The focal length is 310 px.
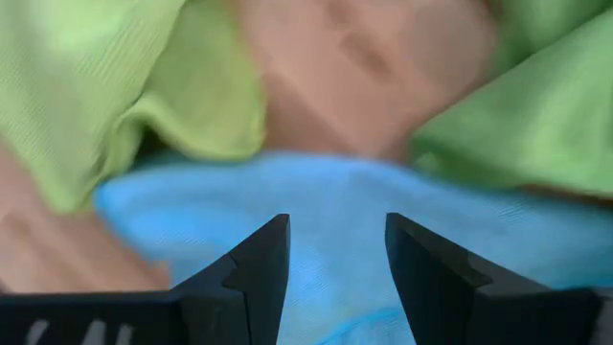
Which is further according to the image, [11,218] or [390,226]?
[11,218]

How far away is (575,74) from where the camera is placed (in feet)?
0.40

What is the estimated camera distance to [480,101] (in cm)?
13.1

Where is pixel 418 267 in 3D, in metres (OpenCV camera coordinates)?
(0.028, 0.024, 0.080)

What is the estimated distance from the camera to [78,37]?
133mm

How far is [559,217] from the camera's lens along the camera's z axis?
0.459 feet

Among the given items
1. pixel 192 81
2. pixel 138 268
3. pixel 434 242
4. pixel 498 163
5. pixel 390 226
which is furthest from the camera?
pixel 138 268

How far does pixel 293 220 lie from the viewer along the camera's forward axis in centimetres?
16.0

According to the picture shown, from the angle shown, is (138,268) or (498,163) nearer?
(498,163)

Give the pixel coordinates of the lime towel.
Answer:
(125, 87)

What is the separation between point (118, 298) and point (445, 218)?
14.2 cm

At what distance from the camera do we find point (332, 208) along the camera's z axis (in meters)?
0.16

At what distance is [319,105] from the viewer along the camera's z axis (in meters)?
0.16

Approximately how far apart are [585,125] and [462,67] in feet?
0.18

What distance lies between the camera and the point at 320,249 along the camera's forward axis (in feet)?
0.53

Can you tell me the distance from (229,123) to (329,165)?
0.180 ft

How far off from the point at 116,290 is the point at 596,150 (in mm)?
259

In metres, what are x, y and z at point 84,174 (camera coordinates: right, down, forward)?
(-0.113, 0.001, 0.153)
